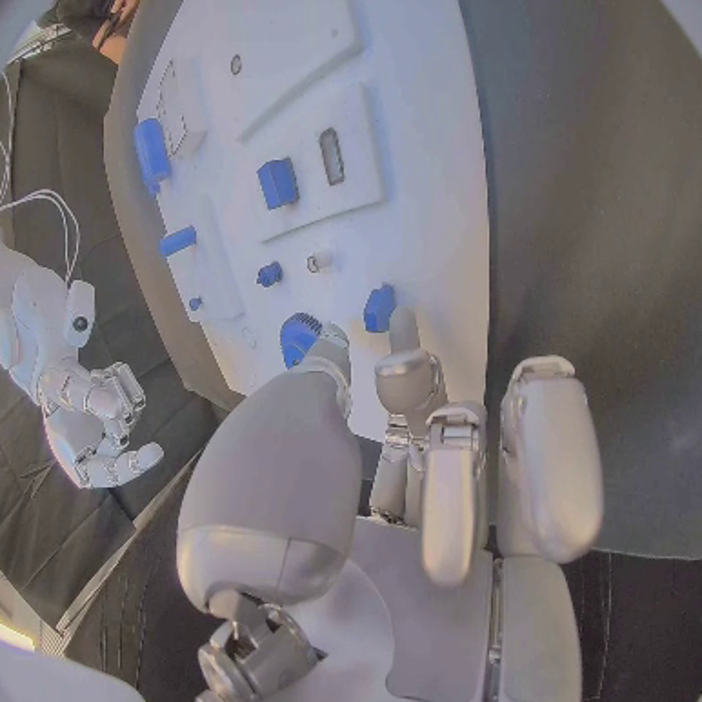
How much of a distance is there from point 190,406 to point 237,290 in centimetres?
111.9

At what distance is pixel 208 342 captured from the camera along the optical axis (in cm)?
36.6

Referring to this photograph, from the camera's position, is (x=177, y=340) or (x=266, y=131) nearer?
(x=266, y=131)

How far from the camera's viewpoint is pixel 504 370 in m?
0.129

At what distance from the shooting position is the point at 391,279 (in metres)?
0.145

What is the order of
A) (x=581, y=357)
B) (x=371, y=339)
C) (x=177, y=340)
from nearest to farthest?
1. (x=581, y=357)
2. (x=371, y=339)
3. (x=177, y=340)

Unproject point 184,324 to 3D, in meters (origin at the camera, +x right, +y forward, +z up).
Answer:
(-0.317, 0.412, 0.047)

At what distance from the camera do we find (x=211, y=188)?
194 millimetres

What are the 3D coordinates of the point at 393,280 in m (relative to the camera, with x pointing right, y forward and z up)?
(0.025, 0.145, 0.034)

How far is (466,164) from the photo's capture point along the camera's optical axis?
0.096 m

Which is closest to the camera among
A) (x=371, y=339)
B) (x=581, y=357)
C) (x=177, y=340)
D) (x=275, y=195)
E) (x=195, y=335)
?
(x=581, y=357)

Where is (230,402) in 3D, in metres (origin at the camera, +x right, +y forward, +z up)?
(-0.231, 0.433, -0.075)

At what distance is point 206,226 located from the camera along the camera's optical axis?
8.26 inches

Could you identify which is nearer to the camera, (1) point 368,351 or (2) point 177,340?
(1) point 368,351

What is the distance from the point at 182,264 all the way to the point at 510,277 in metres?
0.337

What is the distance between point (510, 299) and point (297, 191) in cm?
13.4

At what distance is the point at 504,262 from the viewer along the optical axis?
0.108 m

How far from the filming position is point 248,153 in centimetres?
15.5

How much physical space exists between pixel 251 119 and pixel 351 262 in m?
0.109

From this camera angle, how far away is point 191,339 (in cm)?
41.8

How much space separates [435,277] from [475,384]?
5.8 cm

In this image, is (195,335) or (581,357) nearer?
(581,357)

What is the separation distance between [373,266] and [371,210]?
0.091 ft
